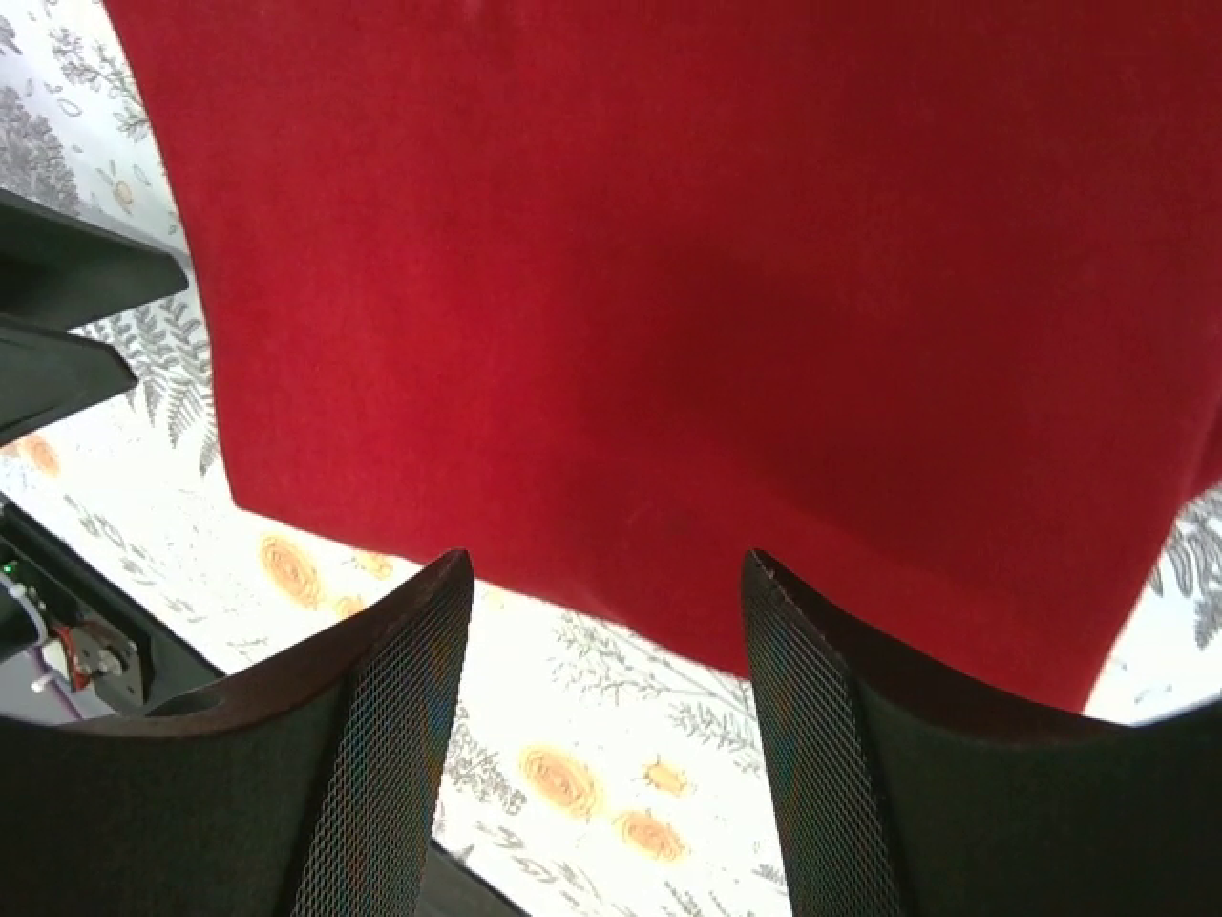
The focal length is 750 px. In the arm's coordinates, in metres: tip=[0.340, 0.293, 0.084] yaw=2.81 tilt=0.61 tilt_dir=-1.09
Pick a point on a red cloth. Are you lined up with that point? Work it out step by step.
Red cloth: at (608, 297)
Going straight down, the gripper lands at: (674, 487)
Error right in the picture ≈ -0.018 m
Error up in the picture ≈ 0.043 m
Picture right, in the arm's axes = (cos(yaw), sin(yaw)) = (cos(2.81), sin(2.81)) = (-0.946, 0.326)
Picture up, in the arm's axes = (-sin(yaw), cos(yaw)) = (-0.326, -0.946)
Move = error right × picture right + error up × picture up = -0.018 × (-0.946, 0.326) + 0.043 × (-0.326, -0.946) = (0.003, -0.047) m
Goal = tip + move = (0.340, 0.293) + (0.003, -0.047) = (0.343, 0.246) m
Distance to move = √(0.003² + (-0.047)²) = 0.047 m
Lined up (within 0.02 m)? 0.047 ≥ 0.02, so no
